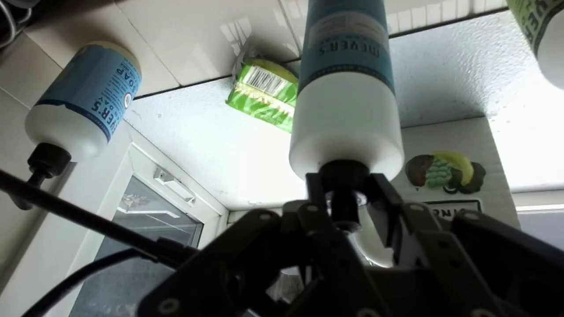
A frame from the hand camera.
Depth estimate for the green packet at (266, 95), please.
13.6 in
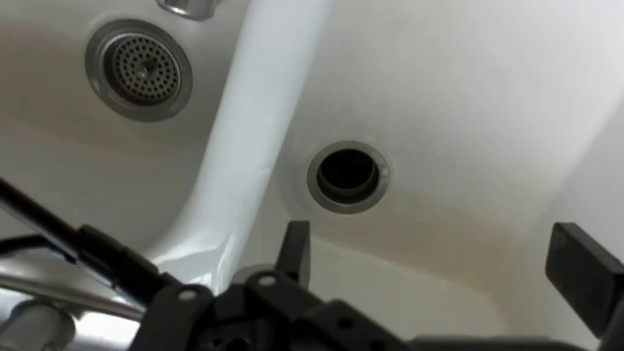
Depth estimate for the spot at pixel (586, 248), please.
5.1 in
